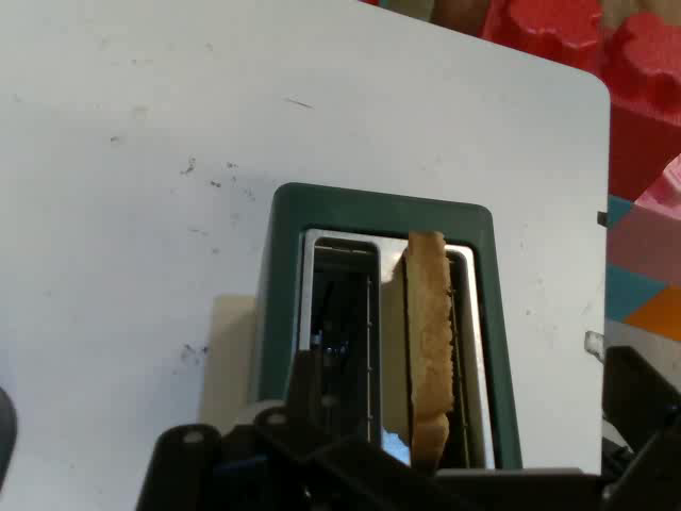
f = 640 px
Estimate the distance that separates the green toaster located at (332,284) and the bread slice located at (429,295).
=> approx. 11.3cm
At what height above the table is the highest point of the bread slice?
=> approx. 20.6cm
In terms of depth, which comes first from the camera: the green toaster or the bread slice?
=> the bread slice
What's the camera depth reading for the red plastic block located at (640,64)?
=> approx. 78.6cm
